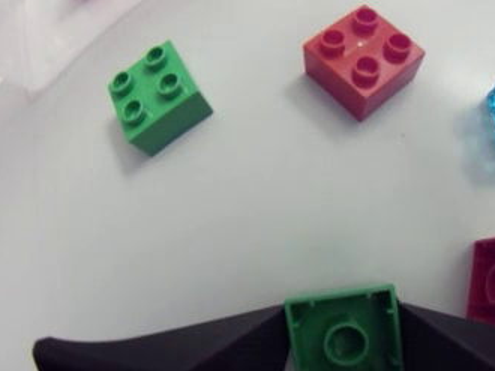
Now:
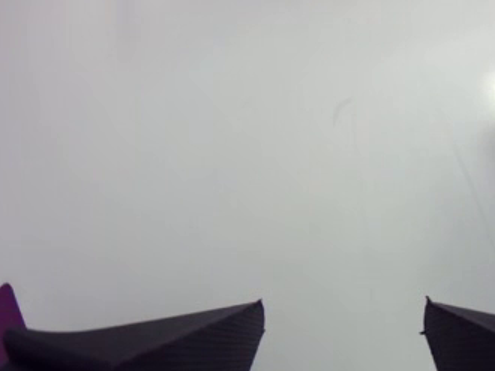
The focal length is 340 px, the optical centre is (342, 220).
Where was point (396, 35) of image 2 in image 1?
[86, 202]
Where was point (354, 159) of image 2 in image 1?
out of view
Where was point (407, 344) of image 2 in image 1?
out of view
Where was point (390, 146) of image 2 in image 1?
out of view
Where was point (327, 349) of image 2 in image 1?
out of view
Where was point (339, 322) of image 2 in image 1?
out of view
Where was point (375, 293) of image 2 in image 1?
out of view
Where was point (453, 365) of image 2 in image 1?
on the gripper
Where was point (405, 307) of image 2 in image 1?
out of view
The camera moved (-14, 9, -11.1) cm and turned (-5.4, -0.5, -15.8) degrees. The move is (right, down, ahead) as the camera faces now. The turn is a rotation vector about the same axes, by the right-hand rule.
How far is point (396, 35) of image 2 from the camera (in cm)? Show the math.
In image 1: (86, 202)
Lens distortion: too large to triangulate
Estimated depth: about 22.4 cm
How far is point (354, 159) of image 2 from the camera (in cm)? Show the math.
In image 1: out of view, so can't triangulate
Estimated depth: about 22.2 cm
